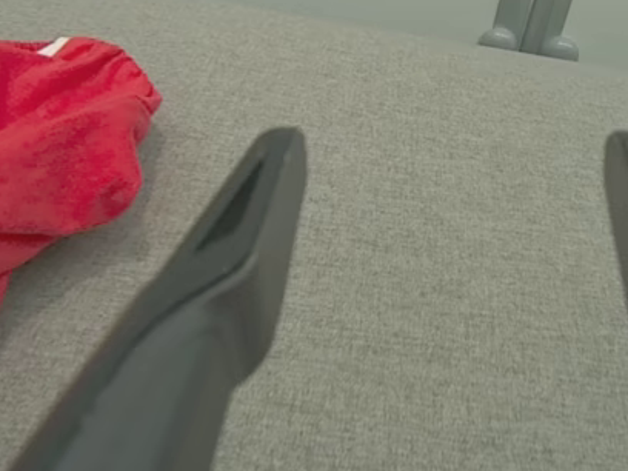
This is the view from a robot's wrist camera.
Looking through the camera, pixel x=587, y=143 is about 33.1 centimetres away.
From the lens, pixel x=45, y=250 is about 25.4 centimetres away.
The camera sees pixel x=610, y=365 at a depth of 23.4 centimetres.
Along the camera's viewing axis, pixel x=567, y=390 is 22.7 centimetres out.
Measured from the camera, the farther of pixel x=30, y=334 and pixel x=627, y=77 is pixel x=627, y=77.
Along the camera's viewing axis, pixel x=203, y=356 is 7.9 centimetres out.
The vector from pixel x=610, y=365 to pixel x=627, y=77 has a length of 22.3 centimetres.
